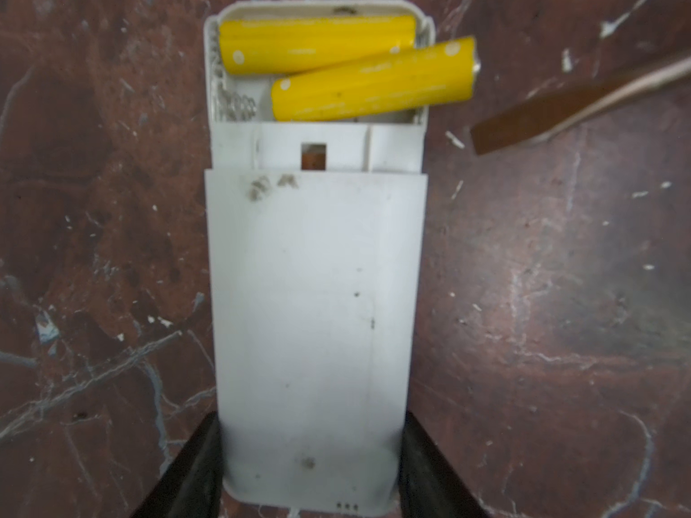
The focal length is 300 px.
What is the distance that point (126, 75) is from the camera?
0.274 feet

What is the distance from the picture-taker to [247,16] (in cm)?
6.8

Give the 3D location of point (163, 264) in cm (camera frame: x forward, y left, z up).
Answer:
(9.6, 6.1, -0.2)

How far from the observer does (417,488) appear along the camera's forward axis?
0.261 ft

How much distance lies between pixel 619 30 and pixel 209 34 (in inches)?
3.64

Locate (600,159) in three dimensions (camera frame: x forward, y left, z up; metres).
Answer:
(0.081, -0.061, 0.023)

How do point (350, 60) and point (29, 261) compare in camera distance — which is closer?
point (350, 60)

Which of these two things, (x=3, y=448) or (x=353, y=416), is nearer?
(x=353, y=416)

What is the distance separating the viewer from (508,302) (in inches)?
3.53

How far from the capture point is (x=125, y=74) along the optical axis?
83 millimetres

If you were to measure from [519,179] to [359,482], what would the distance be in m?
0.09

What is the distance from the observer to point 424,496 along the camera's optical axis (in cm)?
7.5

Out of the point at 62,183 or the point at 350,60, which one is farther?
the point at 62,183

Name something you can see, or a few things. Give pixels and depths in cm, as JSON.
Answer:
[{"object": "coil spring", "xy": [236, 105], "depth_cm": 7.2}, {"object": "red-brown marble tabletop", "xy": [24, 222], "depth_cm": 9.6}, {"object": "white plastic remote control", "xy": [314, 292], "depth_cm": 7.4}]

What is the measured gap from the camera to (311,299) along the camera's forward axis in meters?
0.07

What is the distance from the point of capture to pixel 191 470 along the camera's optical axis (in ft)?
0.22

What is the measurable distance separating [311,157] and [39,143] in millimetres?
95

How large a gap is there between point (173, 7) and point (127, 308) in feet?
0.29
